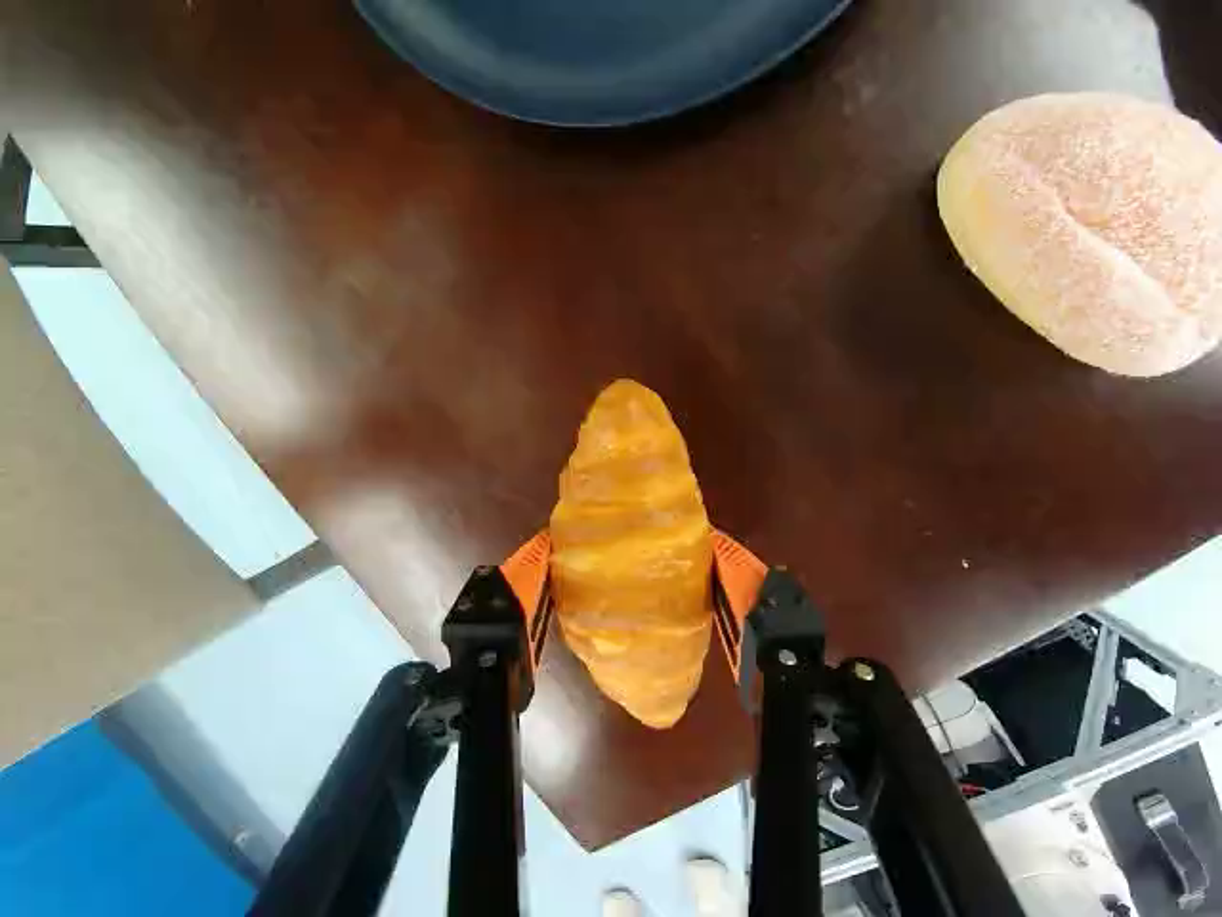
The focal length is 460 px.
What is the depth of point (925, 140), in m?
0.180
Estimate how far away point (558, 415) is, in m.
0.224
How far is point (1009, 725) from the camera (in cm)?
58.2
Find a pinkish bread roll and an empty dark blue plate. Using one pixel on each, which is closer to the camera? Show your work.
Pinkish bread roll: pixel (1102, 230), depth ≈ 13.3 cm
Empty dark blue plate: pixel (596, 65), depth ≈ 18.0 cm
Compare the depths: 13.3 < 18.0
Answer: pinkish bread roll
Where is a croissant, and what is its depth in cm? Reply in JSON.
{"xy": [631, 512], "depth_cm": 15.3}
